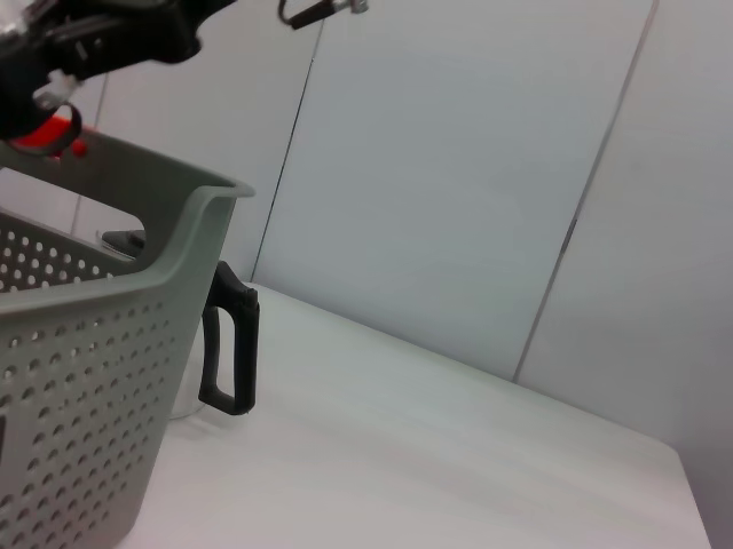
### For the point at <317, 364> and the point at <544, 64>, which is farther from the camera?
The point at <544, 64>.

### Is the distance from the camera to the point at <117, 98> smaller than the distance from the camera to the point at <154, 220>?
No.

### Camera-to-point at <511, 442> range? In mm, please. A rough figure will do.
About 683 millimetres.

